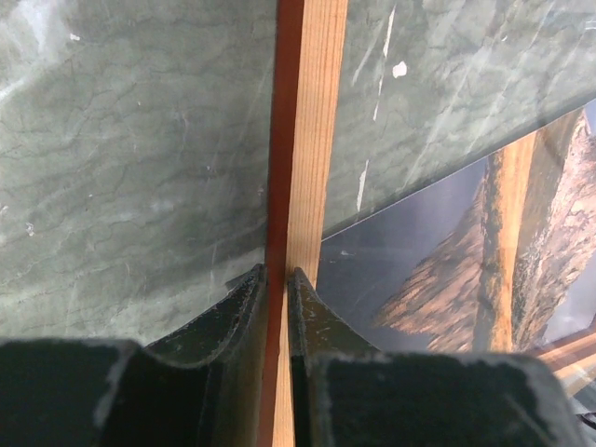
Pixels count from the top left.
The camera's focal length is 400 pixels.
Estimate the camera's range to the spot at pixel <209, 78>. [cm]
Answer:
Approx. 12.7 cm.
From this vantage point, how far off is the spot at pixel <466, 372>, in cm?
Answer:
Approx. 3.2 cm.
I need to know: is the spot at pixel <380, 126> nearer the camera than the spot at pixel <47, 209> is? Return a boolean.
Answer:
False
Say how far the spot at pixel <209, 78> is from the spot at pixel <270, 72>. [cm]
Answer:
Approx. 2.1 cm.
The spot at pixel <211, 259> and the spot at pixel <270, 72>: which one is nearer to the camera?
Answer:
The spot at pixel <270, 72>.
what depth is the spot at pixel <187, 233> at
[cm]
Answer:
Approx. 14.7 cm.
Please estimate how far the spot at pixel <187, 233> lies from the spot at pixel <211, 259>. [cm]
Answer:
Approx. 1.6 cm.
